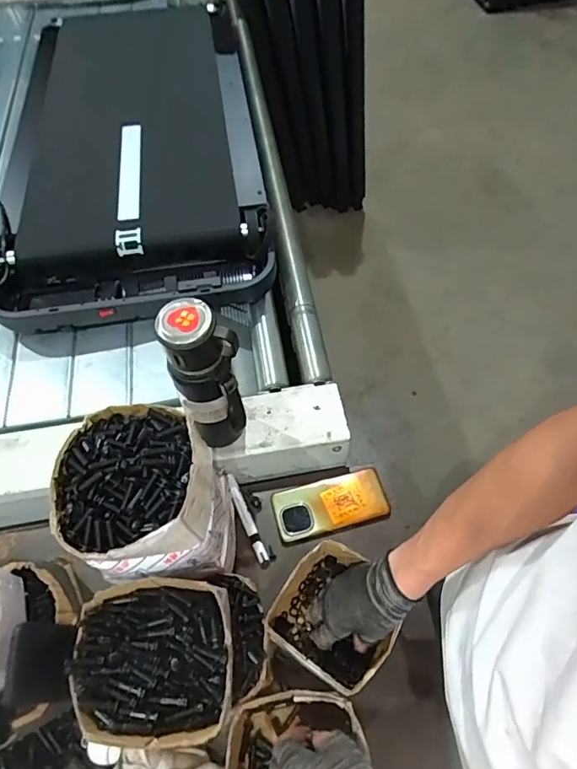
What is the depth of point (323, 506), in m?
0.697
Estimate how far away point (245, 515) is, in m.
0.692
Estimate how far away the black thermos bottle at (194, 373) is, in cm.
58.7
